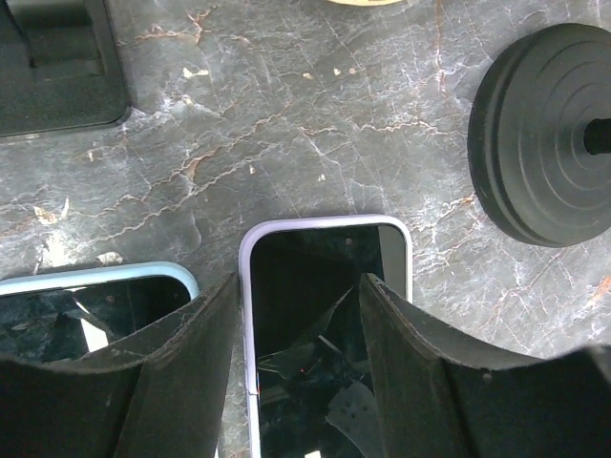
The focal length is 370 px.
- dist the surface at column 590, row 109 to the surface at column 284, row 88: 15 cm
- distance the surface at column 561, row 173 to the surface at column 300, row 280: 14 cm
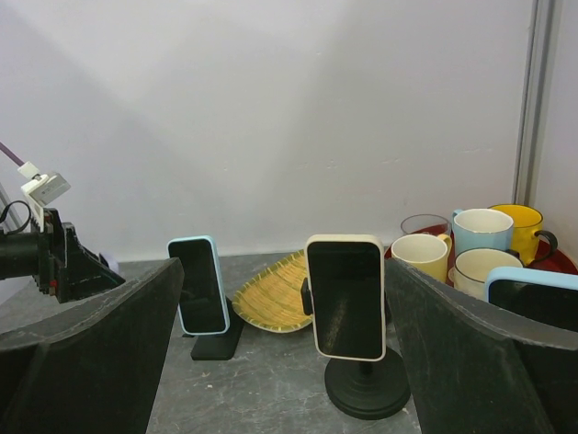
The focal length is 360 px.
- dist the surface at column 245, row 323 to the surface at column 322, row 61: 49 cm
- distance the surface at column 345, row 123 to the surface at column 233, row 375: 49 cm
